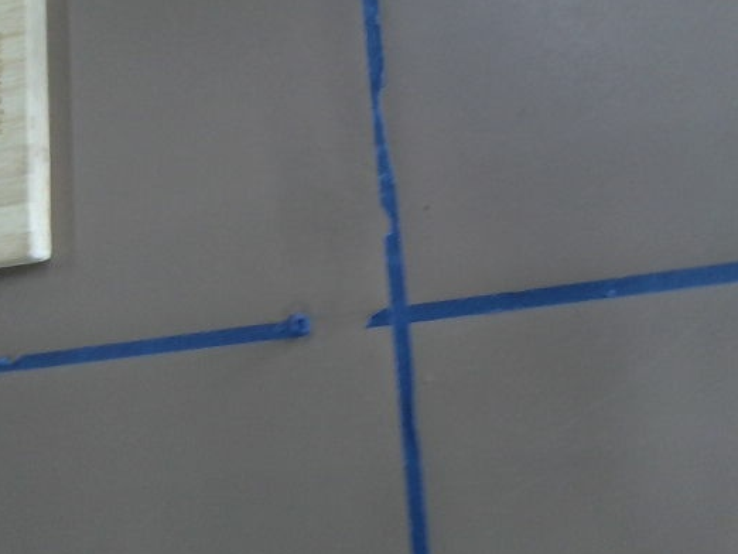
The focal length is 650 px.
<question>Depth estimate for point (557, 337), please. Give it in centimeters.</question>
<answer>34.0 centimeters</answer>
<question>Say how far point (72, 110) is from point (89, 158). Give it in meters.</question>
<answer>0.036 meters</answer>
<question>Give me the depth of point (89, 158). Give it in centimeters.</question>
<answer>43.3 centimeters</answer>
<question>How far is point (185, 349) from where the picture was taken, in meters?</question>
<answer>0.404 meters</answer>
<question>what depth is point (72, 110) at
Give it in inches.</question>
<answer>17.3 inches</answer>
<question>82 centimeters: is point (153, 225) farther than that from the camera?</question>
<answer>no</answer>
